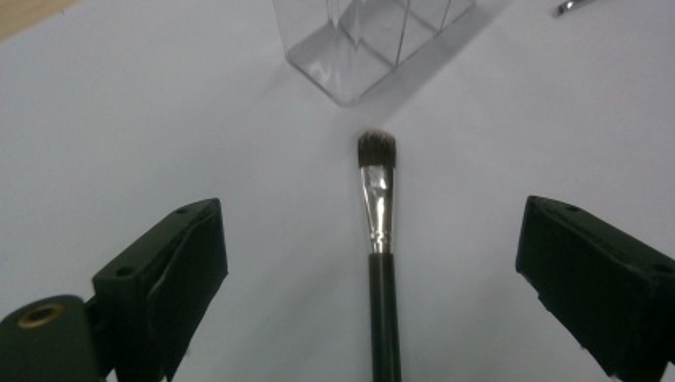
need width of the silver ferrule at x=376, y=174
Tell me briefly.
I'd put it at 1.3 cm.
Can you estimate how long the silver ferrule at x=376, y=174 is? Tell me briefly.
It's 4.4 cm long.
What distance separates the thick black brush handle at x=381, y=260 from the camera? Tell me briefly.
About 16.0 cm from the camera.
